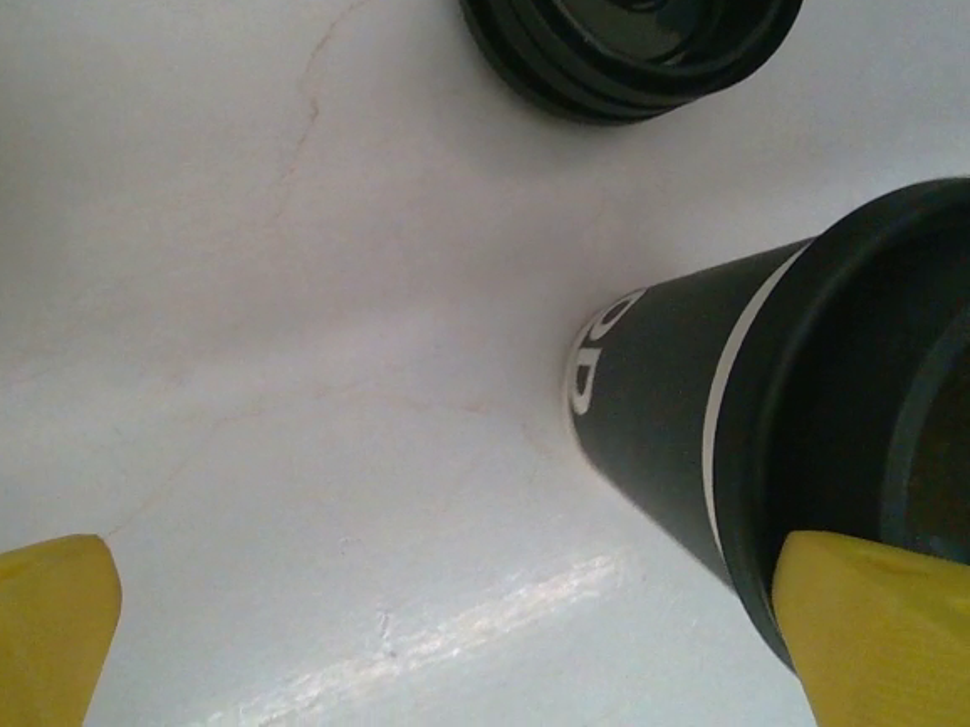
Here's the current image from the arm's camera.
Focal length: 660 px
Question: What's the camera depth reading for the black lid seen at (610,20)?
Options: 0.112 m | 0.179 m
Answer: 0.179 m

Question: what correction lines the end effector up with the dark cup seen at (771,395)? horizontal and vertical
Options: right: 0.051 m, up: 0.018 m | left: 0.051 m, up: 0.018 m
Answer: right: 0.051 m, up: 0.018 m

Question: Is the target, the black lid seen at (610,20), left or right of where the fingers are?
Options: left | right
Answer: right

Question: Distance from the jaw tips to the dark cup seen at (771,395) along the approach axis, in metres?
Answer: 0.018 m

